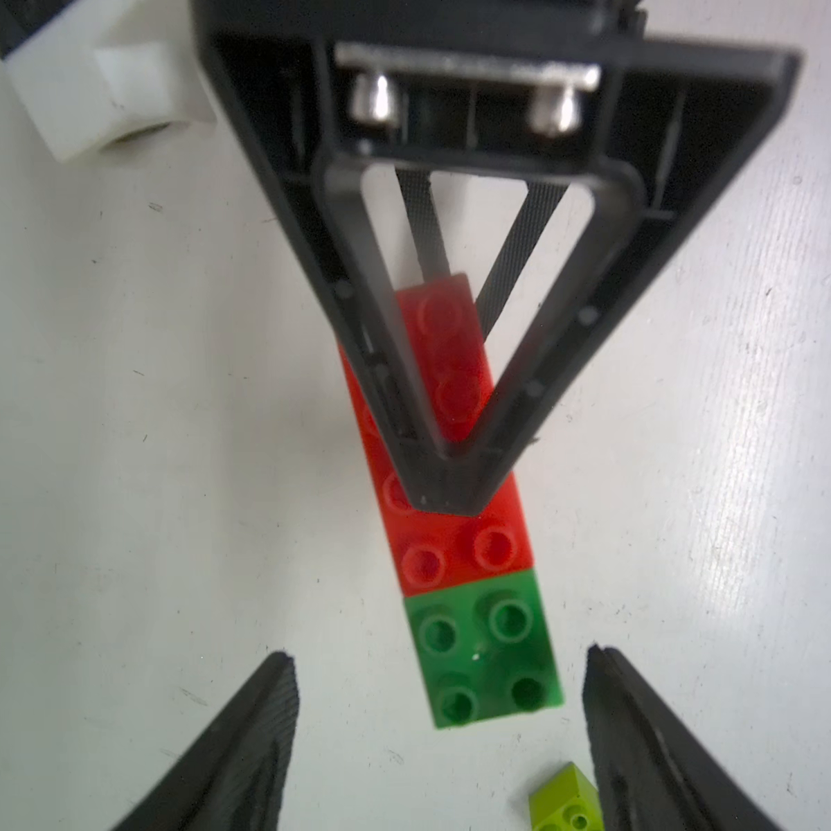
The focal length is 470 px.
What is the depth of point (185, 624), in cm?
26.1
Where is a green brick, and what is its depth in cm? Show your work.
Location: (476, 624)
Opposite edges: (468, 583), (499, 716)
Span in the image = √((499 - 468)² + (716 - 583)²) = 137 px
True span ≈ 3.0 cm
Distance from the camera = focal length · true span / span in the image = 470 · 3.0 / 137 = 10.3 cm
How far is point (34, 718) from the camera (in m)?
0.275
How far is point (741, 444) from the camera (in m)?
0.228
